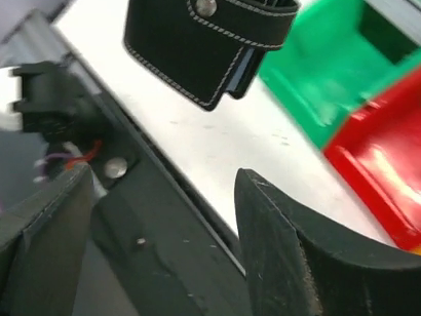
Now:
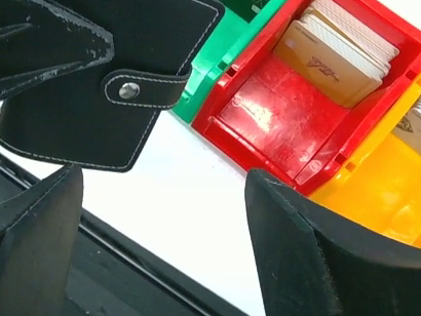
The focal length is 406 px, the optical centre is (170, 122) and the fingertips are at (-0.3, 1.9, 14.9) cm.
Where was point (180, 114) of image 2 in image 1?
[313, 138]
